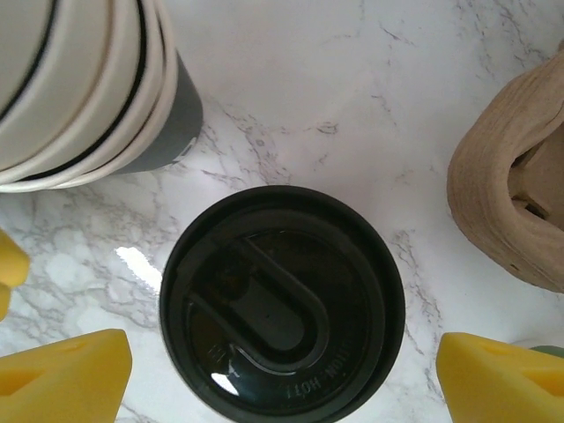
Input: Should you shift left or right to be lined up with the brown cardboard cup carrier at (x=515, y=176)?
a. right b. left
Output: a
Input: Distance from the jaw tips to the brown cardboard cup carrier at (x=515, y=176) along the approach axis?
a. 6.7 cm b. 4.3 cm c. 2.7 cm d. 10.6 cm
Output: d
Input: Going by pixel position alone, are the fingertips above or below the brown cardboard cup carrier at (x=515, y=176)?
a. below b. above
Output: a
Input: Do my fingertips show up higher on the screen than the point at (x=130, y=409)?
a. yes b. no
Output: a
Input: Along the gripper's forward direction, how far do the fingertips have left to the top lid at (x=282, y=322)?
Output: 1.8 cm
